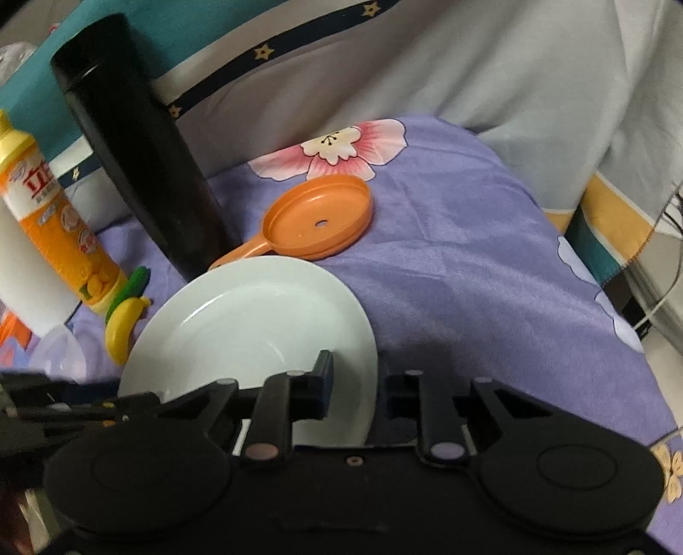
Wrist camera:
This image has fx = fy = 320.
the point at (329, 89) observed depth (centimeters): 27
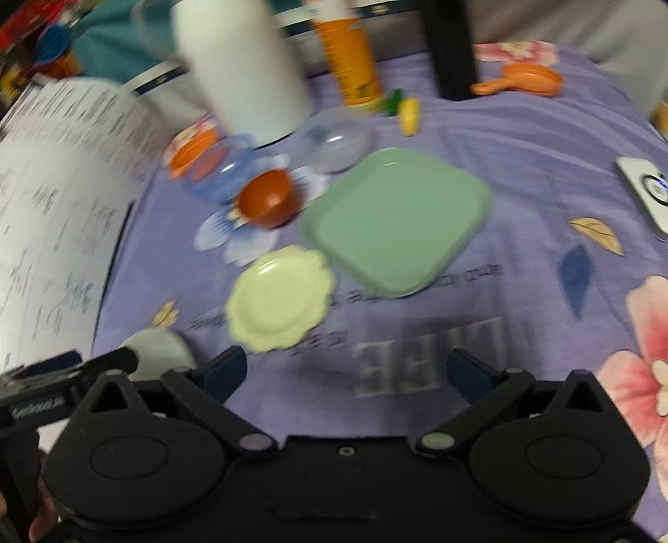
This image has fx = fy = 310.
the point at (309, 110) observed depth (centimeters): 41
